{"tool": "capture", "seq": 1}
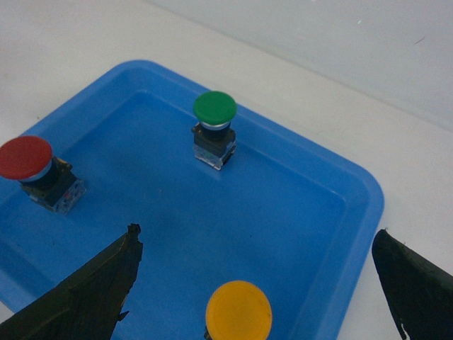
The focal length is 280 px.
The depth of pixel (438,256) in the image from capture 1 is 10 inches.
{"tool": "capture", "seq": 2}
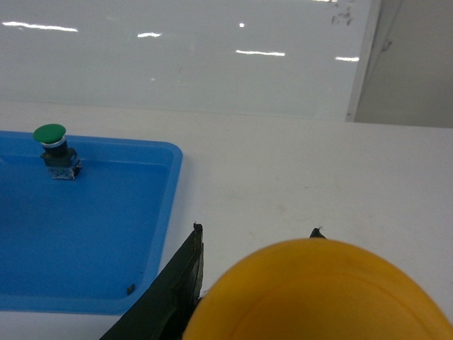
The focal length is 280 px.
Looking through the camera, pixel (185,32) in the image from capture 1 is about 17 inches away.
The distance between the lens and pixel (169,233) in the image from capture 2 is 14 inches.
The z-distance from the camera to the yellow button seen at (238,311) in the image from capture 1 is 6 inches.
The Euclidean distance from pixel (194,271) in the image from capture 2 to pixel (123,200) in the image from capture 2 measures 13 inches.
